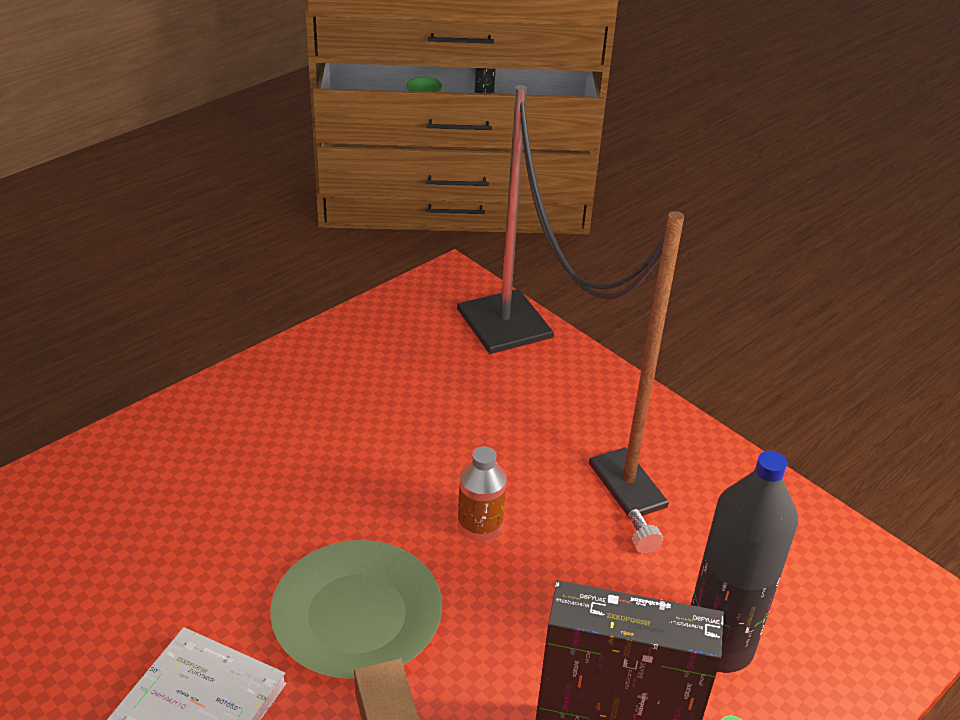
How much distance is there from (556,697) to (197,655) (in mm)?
424

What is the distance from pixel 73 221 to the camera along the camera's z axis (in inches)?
123.09

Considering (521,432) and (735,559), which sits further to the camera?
(521,432)

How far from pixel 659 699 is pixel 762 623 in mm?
212

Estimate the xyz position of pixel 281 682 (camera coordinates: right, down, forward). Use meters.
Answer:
(-0.227, 0.369, 1.278)

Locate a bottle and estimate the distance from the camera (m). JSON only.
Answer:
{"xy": [747, 557], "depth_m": 1.195}

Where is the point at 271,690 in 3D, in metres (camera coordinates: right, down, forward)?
(-0.235, 0.372, 1.257)

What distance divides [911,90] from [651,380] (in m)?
3.06

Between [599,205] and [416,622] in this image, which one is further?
[599,205]

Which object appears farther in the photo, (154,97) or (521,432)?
(154,97)

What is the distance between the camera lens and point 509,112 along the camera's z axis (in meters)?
2.77

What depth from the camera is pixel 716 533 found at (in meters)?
1.22

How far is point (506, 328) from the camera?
1.79m

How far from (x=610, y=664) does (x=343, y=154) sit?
198.4cm

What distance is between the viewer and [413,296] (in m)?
1.87

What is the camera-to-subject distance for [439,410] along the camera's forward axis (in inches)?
65.28

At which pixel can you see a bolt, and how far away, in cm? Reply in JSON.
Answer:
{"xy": [644, 534], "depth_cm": 144.0}

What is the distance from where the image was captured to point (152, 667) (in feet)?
4.18

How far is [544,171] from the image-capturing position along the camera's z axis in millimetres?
2893
